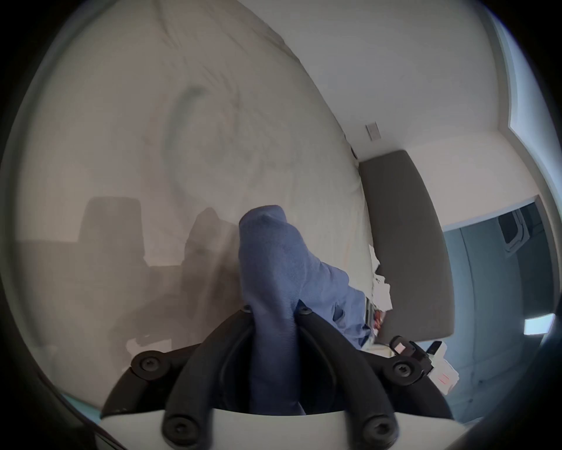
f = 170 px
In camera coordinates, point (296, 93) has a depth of 0.449 metres.
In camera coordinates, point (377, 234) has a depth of 1.021 metres.
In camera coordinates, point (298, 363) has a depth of 0.069 metres.
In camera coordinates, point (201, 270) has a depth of 0.126 metres.
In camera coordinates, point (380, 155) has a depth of 1.292 metres.
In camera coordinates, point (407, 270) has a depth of 0.788 metres.
